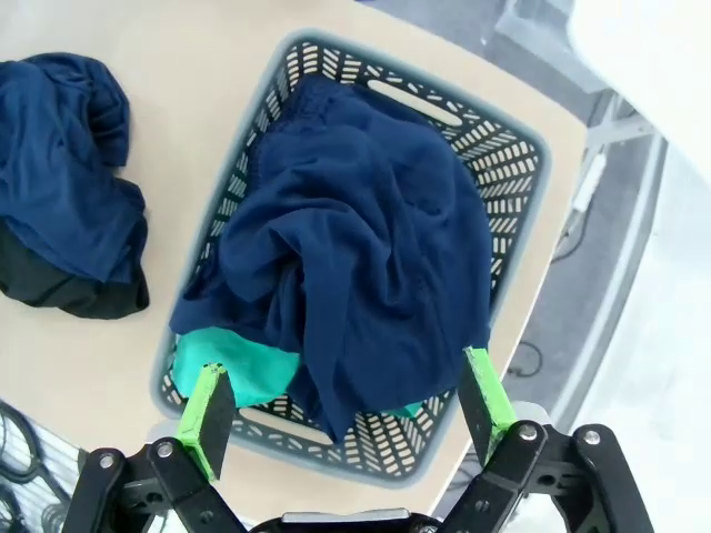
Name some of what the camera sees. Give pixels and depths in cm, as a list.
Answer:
- navy garment (67, 156): 27.5 cm
- black garment (56, 291): 32.6 cm

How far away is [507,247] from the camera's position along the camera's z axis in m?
0.29

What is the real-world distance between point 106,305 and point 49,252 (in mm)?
81

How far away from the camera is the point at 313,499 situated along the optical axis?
0.42 meters

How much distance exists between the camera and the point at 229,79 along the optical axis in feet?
1.19

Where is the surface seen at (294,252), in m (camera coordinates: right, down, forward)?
(-0.032, -0.013, 0.215)

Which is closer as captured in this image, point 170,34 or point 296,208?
point 296,208

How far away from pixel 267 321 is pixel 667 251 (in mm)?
1608

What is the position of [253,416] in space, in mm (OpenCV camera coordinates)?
(-83, 116, 313)

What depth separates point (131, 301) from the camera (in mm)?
359

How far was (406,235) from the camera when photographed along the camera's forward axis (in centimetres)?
23.6

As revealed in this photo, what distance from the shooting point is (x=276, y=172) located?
0.771ft

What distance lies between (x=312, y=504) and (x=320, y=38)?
18.39 inches

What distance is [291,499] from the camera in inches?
16.34

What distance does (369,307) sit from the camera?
24.5 cm

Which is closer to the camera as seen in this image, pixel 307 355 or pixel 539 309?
pixel 307 355

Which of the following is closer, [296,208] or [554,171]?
[296,208]

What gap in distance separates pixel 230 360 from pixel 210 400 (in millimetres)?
183
